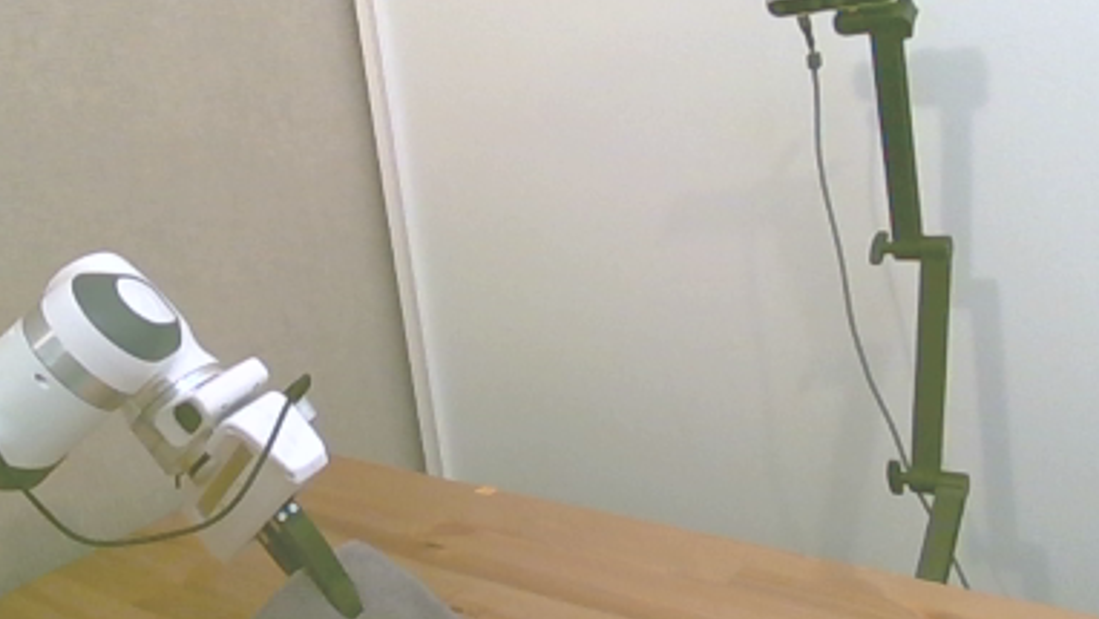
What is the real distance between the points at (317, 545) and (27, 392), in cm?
24.6
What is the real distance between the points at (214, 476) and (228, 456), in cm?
4.0
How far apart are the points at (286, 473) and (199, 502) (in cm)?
15.2
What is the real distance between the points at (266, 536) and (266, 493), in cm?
6.3
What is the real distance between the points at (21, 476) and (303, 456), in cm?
20.1
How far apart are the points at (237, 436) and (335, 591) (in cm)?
14.5
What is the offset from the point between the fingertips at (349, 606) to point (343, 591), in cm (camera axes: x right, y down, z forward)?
-0.4, -1.3, -0.7
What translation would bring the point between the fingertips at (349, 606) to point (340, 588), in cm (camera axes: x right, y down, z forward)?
-0.6, -1.5, -0.8
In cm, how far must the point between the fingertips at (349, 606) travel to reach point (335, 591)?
2.1
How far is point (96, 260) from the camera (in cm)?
89.0
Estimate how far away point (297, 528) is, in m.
0.881
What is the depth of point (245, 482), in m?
0.869
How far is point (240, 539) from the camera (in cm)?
92.0
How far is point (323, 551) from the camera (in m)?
0.887
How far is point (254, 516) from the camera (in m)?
0.886
